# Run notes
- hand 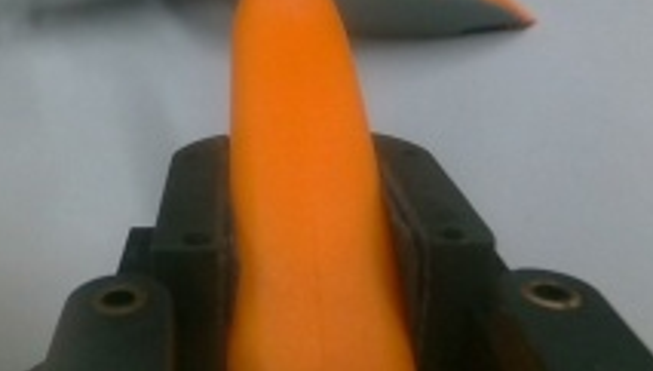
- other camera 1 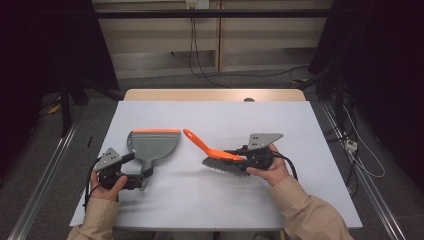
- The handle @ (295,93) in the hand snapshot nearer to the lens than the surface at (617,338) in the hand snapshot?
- no
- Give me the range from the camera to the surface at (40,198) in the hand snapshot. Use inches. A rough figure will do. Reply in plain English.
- In camera coordinates, the surface at (40,198) in the hand snapshot has a depth of 9 inches.
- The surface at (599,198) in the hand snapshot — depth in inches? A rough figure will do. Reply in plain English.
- The z-distance from the camera to the surface at (599,198) in the hand snapshot is 9 inches.
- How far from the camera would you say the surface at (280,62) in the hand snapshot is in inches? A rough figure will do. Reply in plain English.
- The distance from the camera to the surface at (280,62) in the hand snapshot is 4 inches.
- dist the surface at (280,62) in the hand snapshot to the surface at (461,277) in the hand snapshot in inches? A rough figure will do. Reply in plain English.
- From the surface at (280,62) in the hand snapshot to the surface at (461,277) in the hand snapshot it is 2 inches.
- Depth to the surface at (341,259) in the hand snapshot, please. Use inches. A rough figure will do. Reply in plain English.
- The z-distance from the camera to the surface at (341,259) in the hand snapshot is 3 inches.
